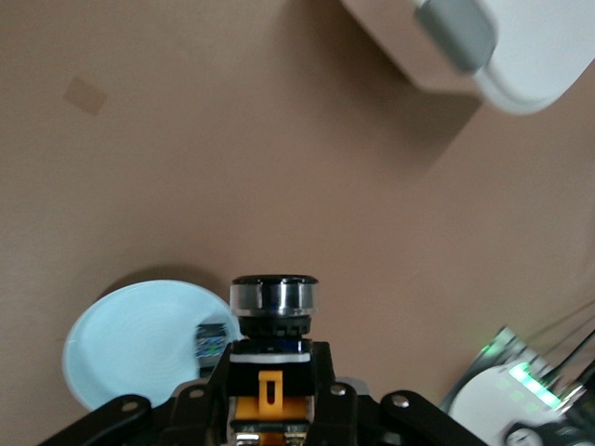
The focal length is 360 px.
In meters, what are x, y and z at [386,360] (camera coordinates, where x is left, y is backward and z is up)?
(-0.125, -0.522, -0.195)

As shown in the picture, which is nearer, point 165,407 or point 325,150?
point 165,407

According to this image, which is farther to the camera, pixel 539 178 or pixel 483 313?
pixel 483 313

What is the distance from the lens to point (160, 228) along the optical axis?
380 millimetres

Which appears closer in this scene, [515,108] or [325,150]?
[515,108]

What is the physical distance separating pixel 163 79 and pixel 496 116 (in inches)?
15.91

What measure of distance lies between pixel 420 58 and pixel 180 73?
225 millimetres

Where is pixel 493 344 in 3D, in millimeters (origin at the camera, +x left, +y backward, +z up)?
(-313, -580, -190)

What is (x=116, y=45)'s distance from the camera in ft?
1.07

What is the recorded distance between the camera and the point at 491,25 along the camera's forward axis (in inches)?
10.24

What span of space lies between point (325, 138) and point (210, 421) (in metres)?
0.35

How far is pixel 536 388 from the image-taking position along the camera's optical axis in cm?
56.8

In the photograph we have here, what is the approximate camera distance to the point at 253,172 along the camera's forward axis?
0.39 meters

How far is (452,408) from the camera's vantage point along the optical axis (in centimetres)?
58.1

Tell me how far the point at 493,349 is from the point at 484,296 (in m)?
0.11

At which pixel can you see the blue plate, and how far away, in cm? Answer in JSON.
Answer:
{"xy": [130, 334], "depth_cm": 39.9}

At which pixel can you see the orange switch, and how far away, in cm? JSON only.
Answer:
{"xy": [271, 395], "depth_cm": 12.7}

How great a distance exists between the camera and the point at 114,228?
367 millimetres

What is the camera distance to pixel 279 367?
128 mm
